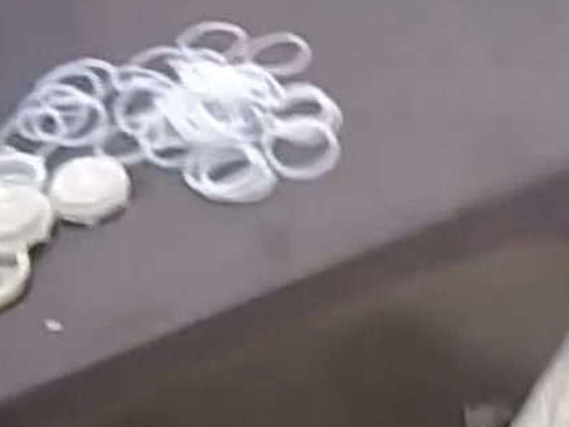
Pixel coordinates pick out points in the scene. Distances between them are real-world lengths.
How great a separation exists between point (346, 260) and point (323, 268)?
0.057 ft

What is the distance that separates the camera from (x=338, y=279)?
788mm

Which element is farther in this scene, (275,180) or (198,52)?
(198,52)

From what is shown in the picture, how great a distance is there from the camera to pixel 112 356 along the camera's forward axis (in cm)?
75.9

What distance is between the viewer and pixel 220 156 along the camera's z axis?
87.1 cm

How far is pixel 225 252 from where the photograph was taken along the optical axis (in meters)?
0.816

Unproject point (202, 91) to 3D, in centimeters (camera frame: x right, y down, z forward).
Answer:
(-6.8, -10.3, 92.1)

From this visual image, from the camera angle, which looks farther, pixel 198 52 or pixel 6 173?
pixel 198 52

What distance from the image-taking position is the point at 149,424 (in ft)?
4.978

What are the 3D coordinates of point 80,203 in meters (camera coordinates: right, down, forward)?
(-0.151, -0.009, 0.842)

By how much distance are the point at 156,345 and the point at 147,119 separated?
226 mm

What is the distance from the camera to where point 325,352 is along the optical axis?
155.2cm

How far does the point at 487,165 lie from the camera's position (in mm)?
859

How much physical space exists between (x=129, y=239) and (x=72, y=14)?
682mm

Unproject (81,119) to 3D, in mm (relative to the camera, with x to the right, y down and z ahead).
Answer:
(-166, -79, 931)

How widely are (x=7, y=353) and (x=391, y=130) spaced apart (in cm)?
36.2

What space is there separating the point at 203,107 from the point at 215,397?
727mm

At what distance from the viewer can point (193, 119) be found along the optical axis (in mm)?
887

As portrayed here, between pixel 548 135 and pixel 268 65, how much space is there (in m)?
0.256

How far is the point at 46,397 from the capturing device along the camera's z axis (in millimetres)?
751
